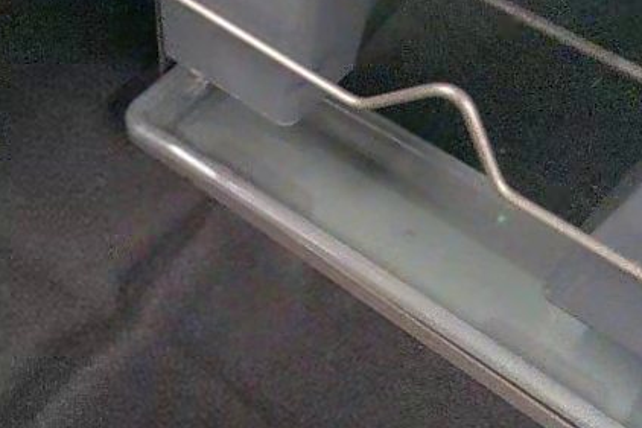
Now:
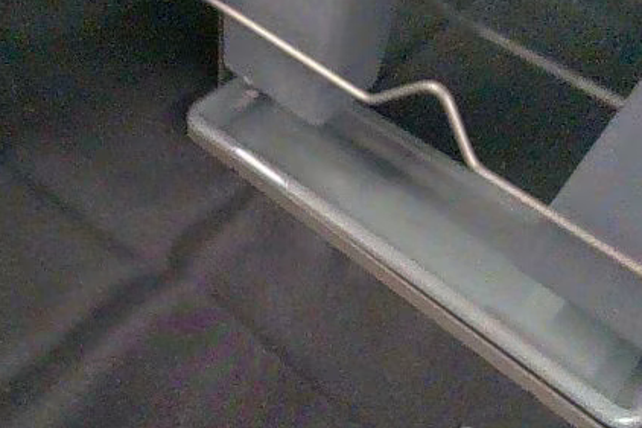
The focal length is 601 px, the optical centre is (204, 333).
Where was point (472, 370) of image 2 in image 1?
[489, 414]
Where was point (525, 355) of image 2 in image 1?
[553, 396]
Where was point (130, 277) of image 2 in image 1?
[69, 327]
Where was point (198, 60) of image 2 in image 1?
[132, 43]
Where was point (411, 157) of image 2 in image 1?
[398, 153]
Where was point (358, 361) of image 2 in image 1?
[354, 413]
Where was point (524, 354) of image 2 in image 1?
[551, 394]
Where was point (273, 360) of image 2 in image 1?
[252, 420]
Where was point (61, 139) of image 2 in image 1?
out of view
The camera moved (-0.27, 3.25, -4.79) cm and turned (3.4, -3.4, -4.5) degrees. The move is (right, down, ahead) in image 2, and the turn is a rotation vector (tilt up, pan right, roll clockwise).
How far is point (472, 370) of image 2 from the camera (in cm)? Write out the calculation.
Same point in image 1: (489, 414)
Lens distortion: small
With the camera's turn undone = (489, 414) rotated by (-3.4, 3.4, 4.5) degrees = (528, 478)
Disparity in y = 478 - 370 = 108 px
Pixels from centre = 478 - 333 = 145 px
Depth = (focal length × move down - pixels from centre × move ahead) / disparity = (601 × 3.25 - 145 × (-4.79)) / 108 = (1953.25 - (-694.55)) / 108 = 2647.8 / 108 = 24.5 cm
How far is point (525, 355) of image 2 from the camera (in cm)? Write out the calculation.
Same point in image 1: (553, 396)
Lens distortion: small
With the camera's turn undone = (553, 396) rotated by (-3.4, 3.4, 4.5) degrees = (598, 465)
Disparity in y = 465 - 355 = 110 px
Pixels from centre = 465 - 333 = 132 px
Depth = (focal length × move down - pixels from centre × move ahead) / disparity = (601 × 3.25 - 132 × (-4.79)) / 110 = (1953.25 - (-632.28)) / 110 = 2585.53 / 110 = 23.5 cm
